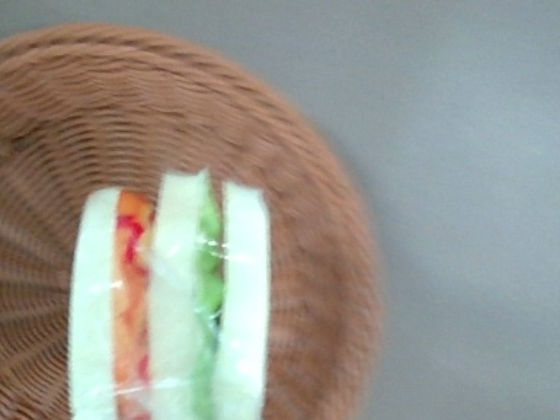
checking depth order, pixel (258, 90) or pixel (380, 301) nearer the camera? pixel (258, 90)
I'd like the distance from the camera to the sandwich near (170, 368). 0.105 meters
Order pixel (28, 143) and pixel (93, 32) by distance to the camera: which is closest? pixel (93, 32)
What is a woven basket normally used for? It is normally used for holding or carrying things, such as food.
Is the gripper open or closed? No gripper is visible
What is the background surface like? It is a plain, smooth-looking grey surface.
